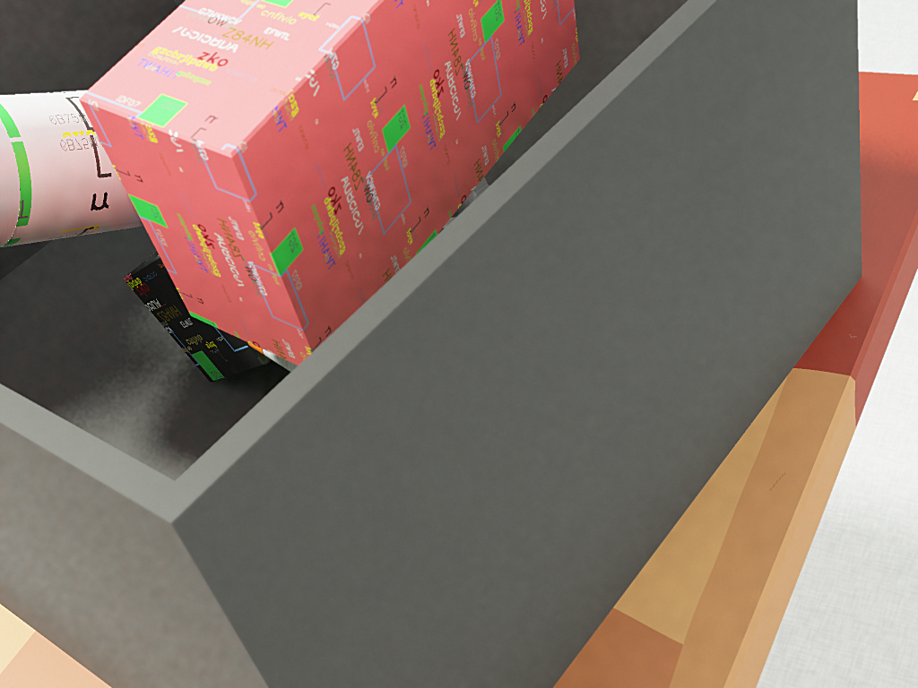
The estimated depth of the spot at column 292, row 347 from the camera is 38.6 centimeters.
The depth of the spot at column 61, row 633 exceeds that of the box @ column 316, row 143 by 7.9 centimeters.
Given the spot at column 256, row 354 and the spot at column 731, row 644, the farther one from the lens is the spot at column 256, row 354.
For the spot at column 286, row 574 versus the spot at column 378, row 96, the deeper object is the spot at column 378, row 96.
distance from the spot at column 121, row 30 to the spot at column 61, row 633 is roughly 35.6 centimeters
Measured from the camera, the spot at column 121, row 30 is 65.4 centimeters away.
